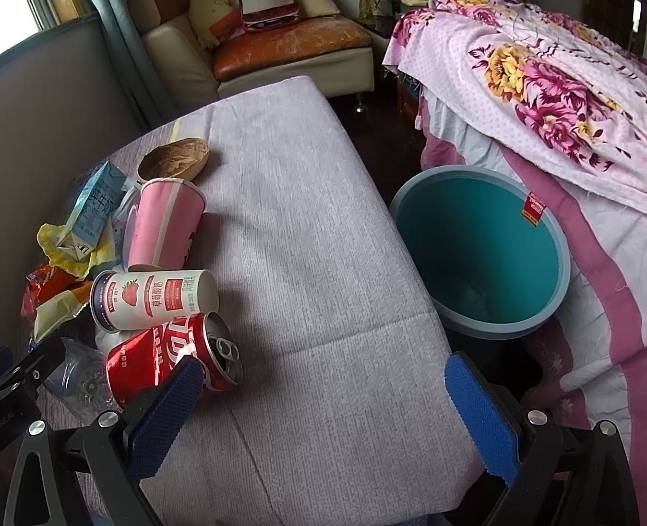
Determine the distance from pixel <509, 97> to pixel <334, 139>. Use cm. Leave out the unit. 28.1
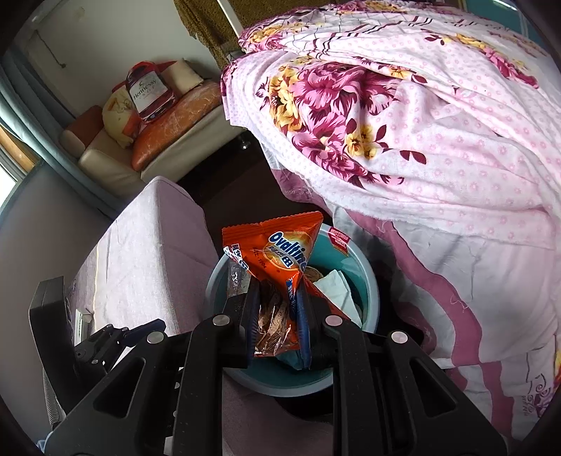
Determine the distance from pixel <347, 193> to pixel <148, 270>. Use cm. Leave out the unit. 31.1
